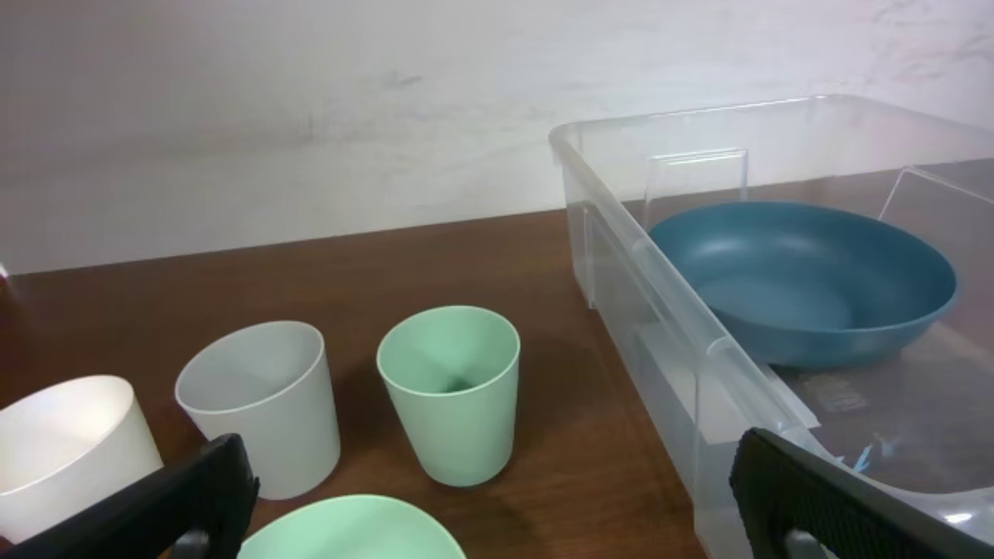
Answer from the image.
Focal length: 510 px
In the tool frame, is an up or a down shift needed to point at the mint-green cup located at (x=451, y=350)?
Down.

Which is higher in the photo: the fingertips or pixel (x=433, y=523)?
The fingertips.

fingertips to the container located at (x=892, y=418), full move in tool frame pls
Right by 24 centimeters / down by 14 centimeters / forward by 16 centimeters.

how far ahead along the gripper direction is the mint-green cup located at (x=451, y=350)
19 centimeters.

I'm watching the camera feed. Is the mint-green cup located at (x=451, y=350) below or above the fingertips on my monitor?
Above.

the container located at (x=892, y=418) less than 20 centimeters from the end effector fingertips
No.

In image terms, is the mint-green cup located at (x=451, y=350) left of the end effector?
Yes.

